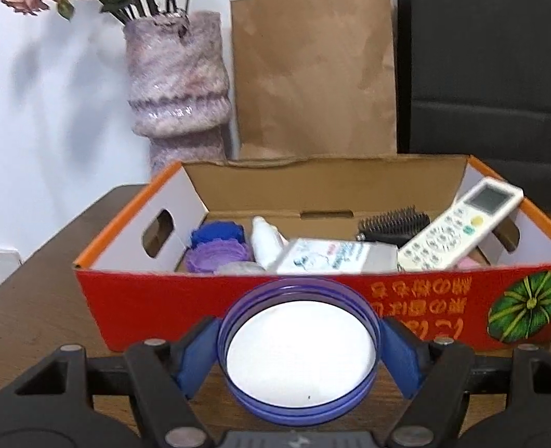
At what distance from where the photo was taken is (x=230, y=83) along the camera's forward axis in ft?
1.64

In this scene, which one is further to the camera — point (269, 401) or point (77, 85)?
point (77, 85)

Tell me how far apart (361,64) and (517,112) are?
196 mm

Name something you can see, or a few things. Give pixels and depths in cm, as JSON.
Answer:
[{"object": "blue-rimmed lid", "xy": [298, 353], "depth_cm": 13.2}, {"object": "black paper bag", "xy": [501, 59], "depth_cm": 35.4}, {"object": "hairbrush", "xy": [394, 222], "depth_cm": 36.0}, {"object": "remote control", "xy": [459, 228], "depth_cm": 28.3}, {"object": "flat white packet", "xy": [335, 256], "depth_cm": 26.4}, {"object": "white bottle", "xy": [264, 238], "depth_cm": 33.7}]

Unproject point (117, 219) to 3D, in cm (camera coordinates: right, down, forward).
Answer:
(-12.1, -0.4, 27.9)

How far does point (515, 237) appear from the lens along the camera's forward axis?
0.28 metres

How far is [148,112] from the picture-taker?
429 millimetres

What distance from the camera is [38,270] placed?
36.0 cm

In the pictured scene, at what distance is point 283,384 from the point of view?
0.12m

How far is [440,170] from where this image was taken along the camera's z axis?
0.39 meters

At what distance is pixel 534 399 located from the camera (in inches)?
2.36

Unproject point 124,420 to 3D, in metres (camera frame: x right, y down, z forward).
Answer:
(-0.091, 0.115, 0.196)

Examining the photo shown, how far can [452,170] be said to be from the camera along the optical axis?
39.2 cm

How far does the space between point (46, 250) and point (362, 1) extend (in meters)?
0.48

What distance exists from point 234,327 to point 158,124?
0.35 meters

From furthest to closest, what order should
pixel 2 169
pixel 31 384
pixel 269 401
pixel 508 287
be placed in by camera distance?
pixel 2 169 → pixel 508 287 → pixel 269 401 → pixel 31 384

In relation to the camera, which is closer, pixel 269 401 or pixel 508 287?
pixel 269 401

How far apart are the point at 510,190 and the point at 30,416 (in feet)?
1.10
